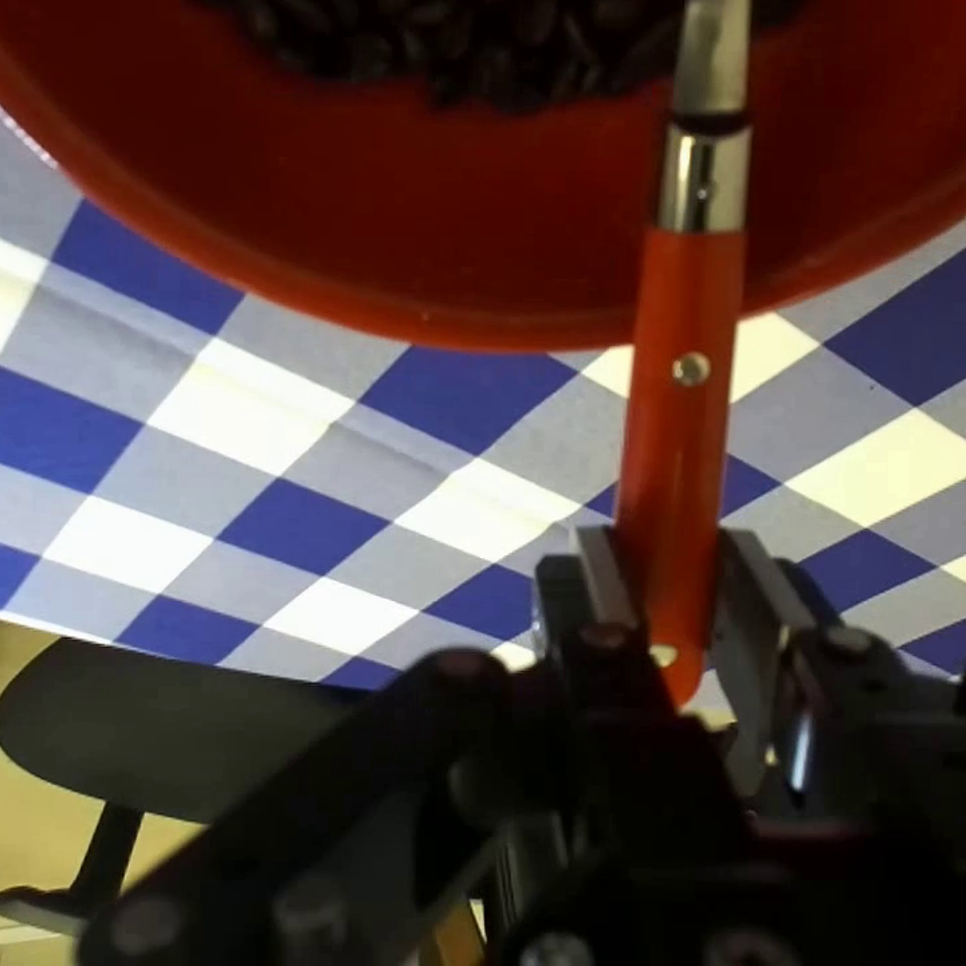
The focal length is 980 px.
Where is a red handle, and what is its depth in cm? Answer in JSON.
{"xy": [691, 263], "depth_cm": 14.1}
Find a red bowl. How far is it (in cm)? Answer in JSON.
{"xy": [435, 226], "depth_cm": 16.6}
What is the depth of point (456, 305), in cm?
16.2
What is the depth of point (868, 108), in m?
0.15
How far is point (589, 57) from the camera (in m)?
0.16
